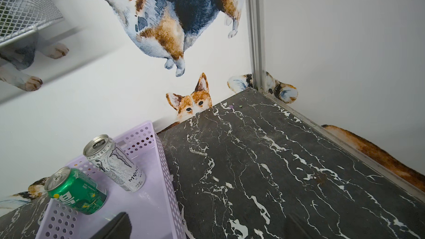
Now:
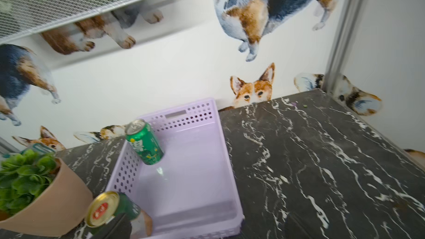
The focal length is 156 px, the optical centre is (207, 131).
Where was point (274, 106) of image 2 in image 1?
[214, 113]
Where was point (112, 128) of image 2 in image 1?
[43, 181]
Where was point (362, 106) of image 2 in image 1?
[285, 95]
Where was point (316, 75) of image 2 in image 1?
[245, 76]
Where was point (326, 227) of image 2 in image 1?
[268, 223]
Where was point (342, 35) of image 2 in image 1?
[254, 38]
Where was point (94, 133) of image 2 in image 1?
[20, 194]
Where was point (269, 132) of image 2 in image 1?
[212, 141]
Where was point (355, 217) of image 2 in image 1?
[290, 203]
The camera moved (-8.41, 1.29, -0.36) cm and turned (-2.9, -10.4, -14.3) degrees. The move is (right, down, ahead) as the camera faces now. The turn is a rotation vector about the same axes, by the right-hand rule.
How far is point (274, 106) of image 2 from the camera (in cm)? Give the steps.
In image 1: (214, 113)
Lens distortion: small
With the camera's turn undone = (214, 113) rotated by (2.9, 10.4, 14.3) degrees = (248, 110)
Parallax in x = 248 − 274 = -26 px
Pixels from centre = 248 − 207 = 41 px
Depth = (focal length × move right − pixels from centre × move ahead) ÷ parallax = (156 × (-8.41) − 41 × (-0.36)) ÷ (-26) = (-1311.96 − (-14.76)) ÷ (-26) = -1297.2 ÷ (-26) = 49.9 cm
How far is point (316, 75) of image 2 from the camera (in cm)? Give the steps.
In image 1: (245, 76)
Lens distortion: small, but non-square pixels can throw off triangulation
Depth ≈ 51.8 cm
